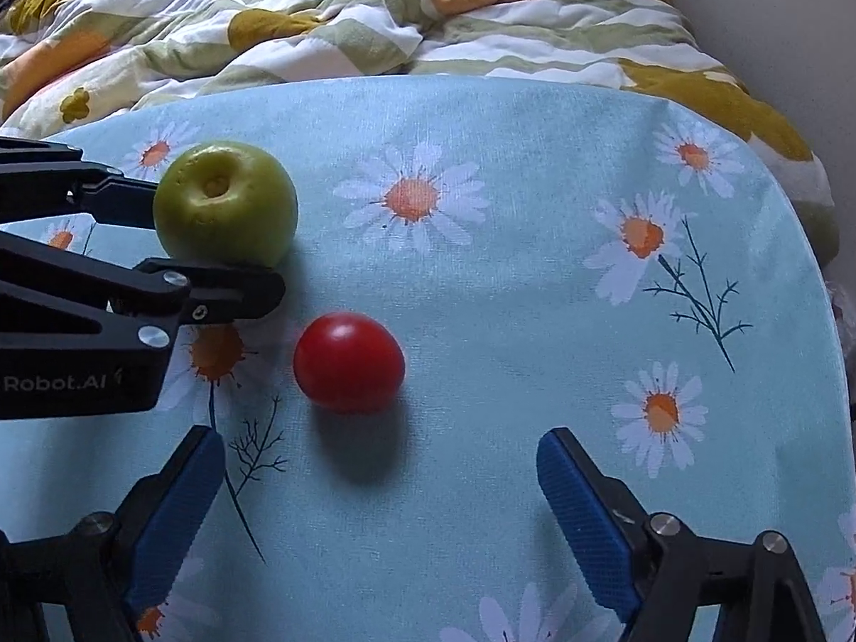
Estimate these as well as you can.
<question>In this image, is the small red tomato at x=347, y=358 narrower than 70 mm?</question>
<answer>yes</answer>
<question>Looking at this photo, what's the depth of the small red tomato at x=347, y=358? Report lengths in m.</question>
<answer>Approximately 0.124 m.</answer>
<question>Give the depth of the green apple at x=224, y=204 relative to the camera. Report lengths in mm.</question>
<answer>The camera is 128 mm from the green apple at x=224, y=204.</answer>
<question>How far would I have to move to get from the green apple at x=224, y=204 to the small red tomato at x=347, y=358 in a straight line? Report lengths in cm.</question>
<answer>My estimate is 6.1 cm.</answer>
